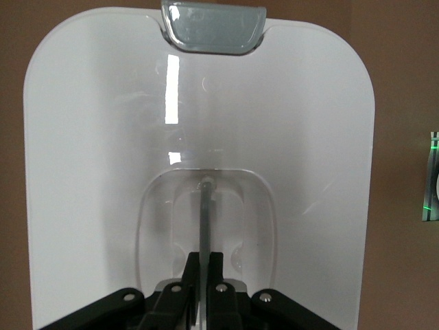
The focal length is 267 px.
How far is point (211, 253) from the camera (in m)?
0.158
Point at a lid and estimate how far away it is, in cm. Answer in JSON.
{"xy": [95, 173], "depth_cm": 17.7}
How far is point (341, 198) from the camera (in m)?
0.184
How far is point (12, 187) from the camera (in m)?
0.390
